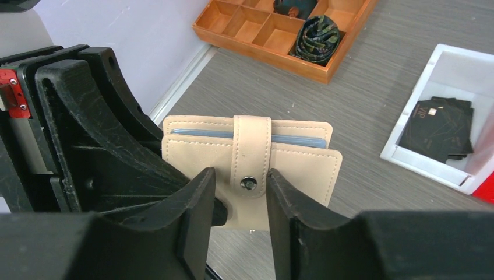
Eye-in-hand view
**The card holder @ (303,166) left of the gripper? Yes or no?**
no

